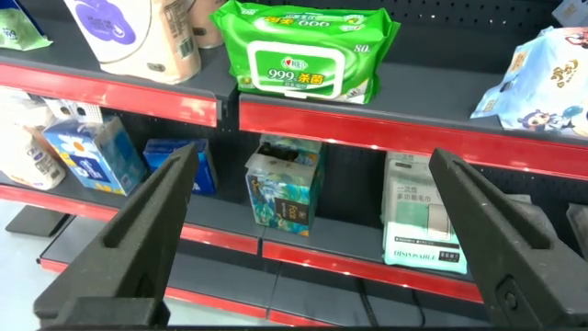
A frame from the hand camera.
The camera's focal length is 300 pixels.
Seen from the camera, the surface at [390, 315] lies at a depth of 91.5 cm.
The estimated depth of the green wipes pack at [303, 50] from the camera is 34.4 cm.
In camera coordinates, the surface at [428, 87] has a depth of 43.4 cm.
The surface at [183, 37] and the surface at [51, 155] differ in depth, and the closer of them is the surface at [183, 37].
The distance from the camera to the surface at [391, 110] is 39.3 cm.
